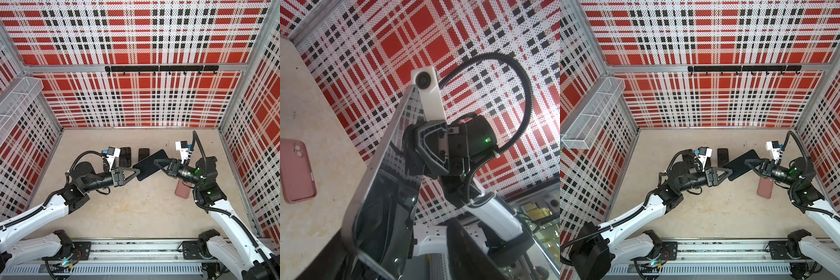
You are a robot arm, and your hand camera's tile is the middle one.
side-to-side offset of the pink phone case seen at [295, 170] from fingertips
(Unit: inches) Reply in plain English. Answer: 10.1 in to the left or so.
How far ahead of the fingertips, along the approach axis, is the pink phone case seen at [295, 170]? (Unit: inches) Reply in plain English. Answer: 10.1 in forward.
